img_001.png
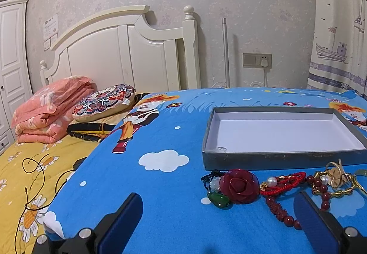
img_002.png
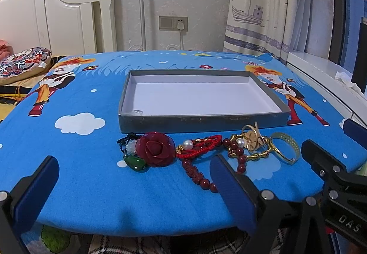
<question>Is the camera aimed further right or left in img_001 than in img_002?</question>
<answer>left</answer>
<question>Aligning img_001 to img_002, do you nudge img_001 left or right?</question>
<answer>left</answer>
